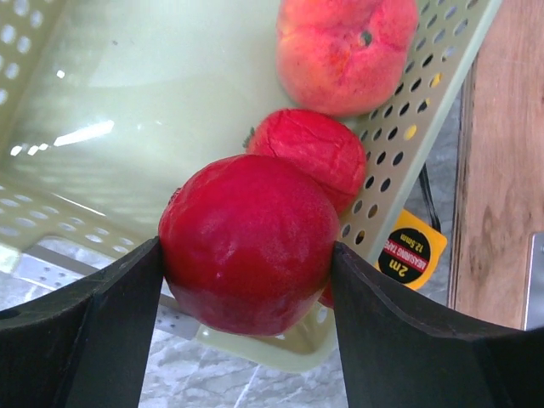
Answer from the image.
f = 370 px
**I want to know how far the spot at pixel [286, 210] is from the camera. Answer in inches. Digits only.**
5.1

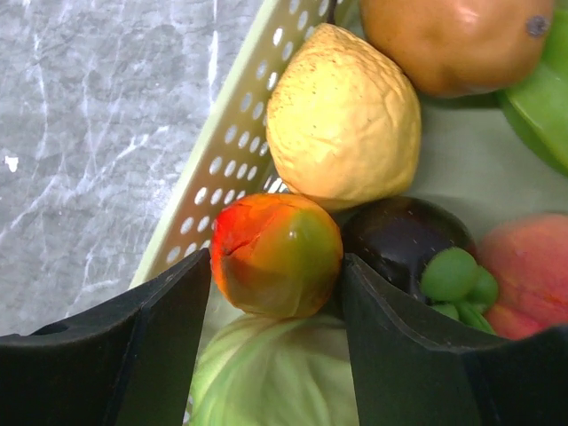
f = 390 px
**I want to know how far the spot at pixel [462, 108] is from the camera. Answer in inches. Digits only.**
8.1

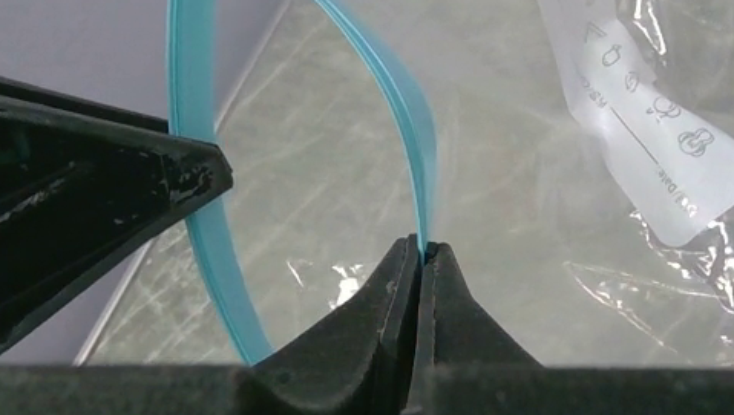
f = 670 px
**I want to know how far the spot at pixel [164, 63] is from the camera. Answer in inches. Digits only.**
22.7

